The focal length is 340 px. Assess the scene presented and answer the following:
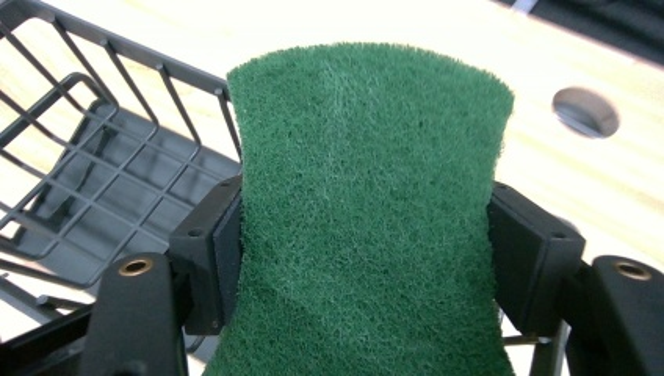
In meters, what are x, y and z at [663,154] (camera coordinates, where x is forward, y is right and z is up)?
(0.244, 0.239, 0.024)

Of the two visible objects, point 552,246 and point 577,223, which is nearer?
point 552,246

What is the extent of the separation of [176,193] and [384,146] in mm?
166

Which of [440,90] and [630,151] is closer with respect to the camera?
[440,90]

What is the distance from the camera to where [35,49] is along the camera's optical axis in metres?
0.256

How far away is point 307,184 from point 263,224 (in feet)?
0.045

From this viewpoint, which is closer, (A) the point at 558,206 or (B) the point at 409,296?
(B) the point at 409,296

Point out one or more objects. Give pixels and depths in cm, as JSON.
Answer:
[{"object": "light wooden table", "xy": [642, 195], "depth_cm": 22.8}, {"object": "dish rack", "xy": [96, 149], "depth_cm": 19.3}]

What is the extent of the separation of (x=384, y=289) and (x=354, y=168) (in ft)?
0.088

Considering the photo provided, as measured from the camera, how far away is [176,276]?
0.067 m

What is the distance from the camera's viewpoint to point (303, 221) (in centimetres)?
7.5

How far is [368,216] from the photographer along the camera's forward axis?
7.4 cm

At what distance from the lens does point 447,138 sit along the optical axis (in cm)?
7.7

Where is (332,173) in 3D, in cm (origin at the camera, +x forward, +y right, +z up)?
(7.5, 0.0, 0.3)

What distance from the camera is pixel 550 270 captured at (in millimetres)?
67

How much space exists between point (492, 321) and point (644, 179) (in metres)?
0.243

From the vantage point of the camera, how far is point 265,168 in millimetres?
77

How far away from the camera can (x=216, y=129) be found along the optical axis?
234 millimetres
